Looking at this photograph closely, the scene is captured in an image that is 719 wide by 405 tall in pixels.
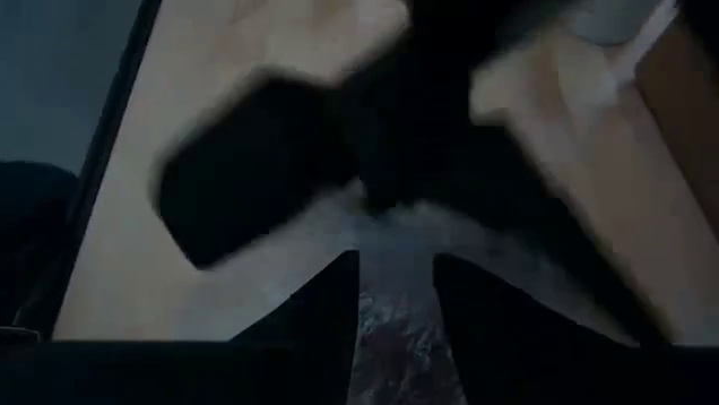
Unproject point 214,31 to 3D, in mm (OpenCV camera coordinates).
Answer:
(-141, -166, 354)

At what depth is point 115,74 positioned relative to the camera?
0.339 m

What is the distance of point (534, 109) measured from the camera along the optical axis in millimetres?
299

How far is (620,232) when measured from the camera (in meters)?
0.250

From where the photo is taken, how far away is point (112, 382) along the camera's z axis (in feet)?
0.109

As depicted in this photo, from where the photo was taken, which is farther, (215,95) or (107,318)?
(215,95)

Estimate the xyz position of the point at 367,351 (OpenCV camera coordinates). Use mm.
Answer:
(5, 90, 222)

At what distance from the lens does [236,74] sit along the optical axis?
0.327m

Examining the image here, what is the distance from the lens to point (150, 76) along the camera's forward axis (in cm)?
33.1

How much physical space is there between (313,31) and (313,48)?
2.3 centimetres

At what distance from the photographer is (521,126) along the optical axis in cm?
29.3

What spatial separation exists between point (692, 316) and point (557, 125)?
15.6 centimetres

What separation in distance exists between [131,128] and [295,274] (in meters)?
0.194

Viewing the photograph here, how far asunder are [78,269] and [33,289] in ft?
0.096

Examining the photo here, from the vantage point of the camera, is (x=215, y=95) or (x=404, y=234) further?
(x=215, y=95)

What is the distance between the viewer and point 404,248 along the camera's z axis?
9.92 inches

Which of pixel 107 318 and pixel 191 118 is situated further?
pixel 191 118

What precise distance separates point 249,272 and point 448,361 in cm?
13.9

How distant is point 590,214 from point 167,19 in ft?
1.371

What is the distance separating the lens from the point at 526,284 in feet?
0.779

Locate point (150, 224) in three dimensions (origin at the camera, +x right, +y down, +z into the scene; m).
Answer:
(-0.152, 0.016, 0.267)
